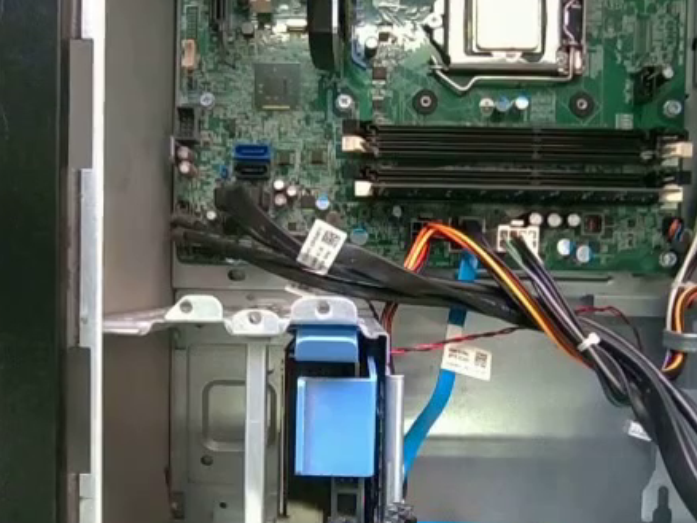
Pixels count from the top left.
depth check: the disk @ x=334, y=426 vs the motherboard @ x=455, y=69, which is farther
the motherboard
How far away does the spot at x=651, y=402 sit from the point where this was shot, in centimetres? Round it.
24 cm
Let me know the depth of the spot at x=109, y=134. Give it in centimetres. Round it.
22 cm
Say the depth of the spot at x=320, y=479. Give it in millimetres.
168 mm
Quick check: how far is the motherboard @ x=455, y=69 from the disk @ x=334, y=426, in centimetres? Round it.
20 cm
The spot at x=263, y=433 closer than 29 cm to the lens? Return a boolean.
true
